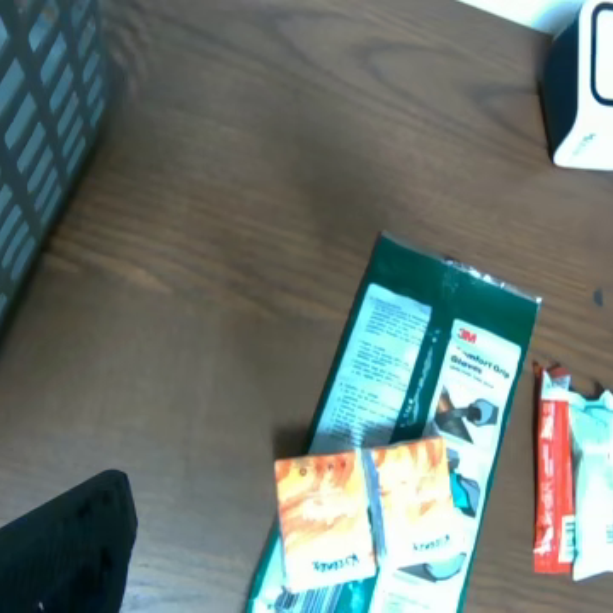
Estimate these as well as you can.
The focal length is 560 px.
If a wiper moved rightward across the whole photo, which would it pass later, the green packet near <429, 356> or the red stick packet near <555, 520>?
the red stick packet
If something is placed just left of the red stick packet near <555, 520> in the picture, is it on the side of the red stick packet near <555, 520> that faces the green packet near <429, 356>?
yes
